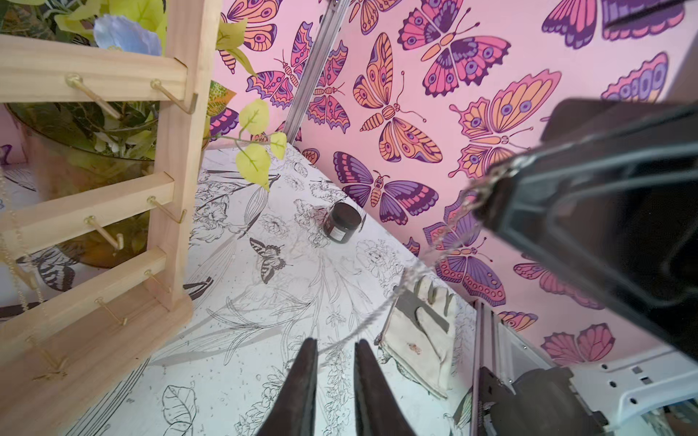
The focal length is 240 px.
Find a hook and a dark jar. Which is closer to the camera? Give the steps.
Hook: at (73, 79), depth ≈ 11.7 cm
Dark jar: at (343, 220), depth ≈ 53.1 cm
Comparison: 11.7 < 53.1
Closer: hook
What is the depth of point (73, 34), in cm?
17.5
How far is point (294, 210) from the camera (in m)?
0.565
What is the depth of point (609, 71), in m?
0.435
